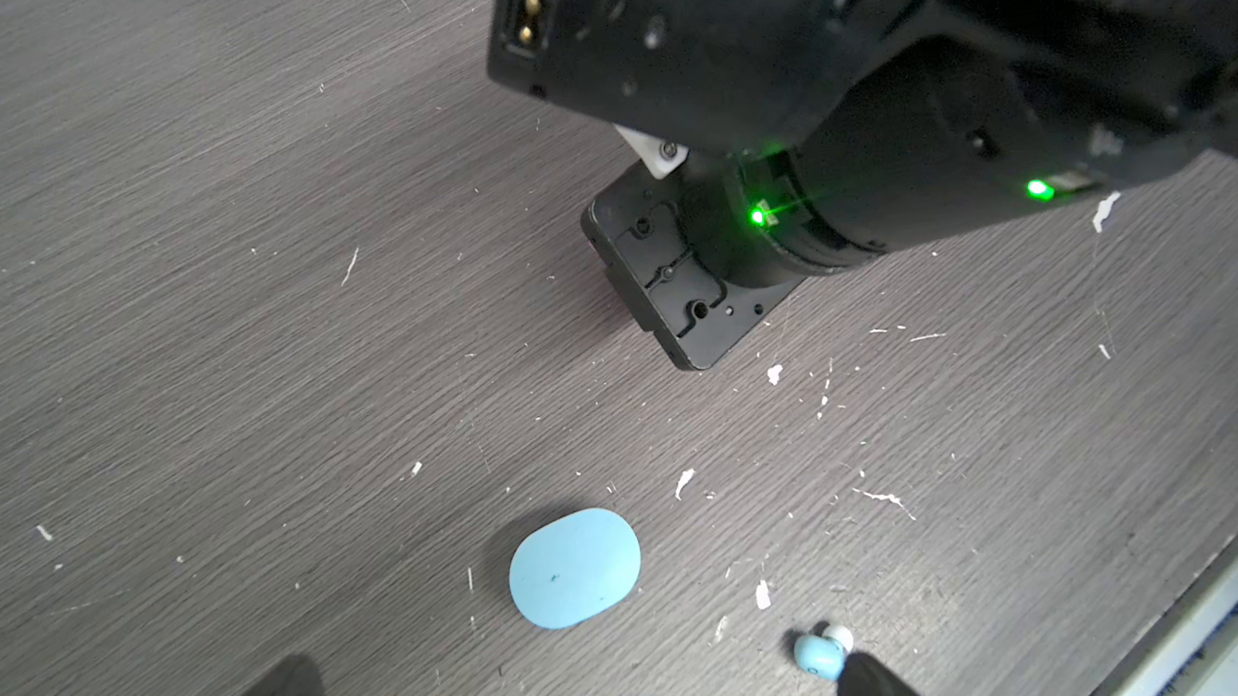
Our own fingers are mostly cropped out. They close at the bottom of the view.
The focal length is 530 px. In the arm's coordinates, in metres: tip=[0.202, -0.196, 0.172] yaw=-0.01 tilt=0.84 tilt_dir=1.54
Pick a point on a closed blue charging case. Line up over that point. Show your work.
Closed blue charging case: pixel (574, 566)
Where the gripper would land: (562, 639)
Gap right in the image ≈ 0.005 m
Gap up in the image ≈ 0.028 m
Image right, in the arm's axes = (cos(yaw), sin(yaw)) = (cos(-0.01), sin(-0.01)) = (1.000, -0.010)
Image up, in the arm's axes = (-sin(yaw), cos(yaw)) = (0.010, 1.000)
Move = gap right × image right + gap up × image up = 0.005 × (1.000, -0.010) + 0.028 × (0.010, 1.000) = (0.005, 0.028) m
Target = tip + move = (0.202, -0.196) + (0.005, 0.028) = (0.207, -0.168) m
Distance to move = √(0.005² + 0.028²) = 0.028 m
Lined up already (within 0.02 m)? 0.028 ≥ 0.02, so no
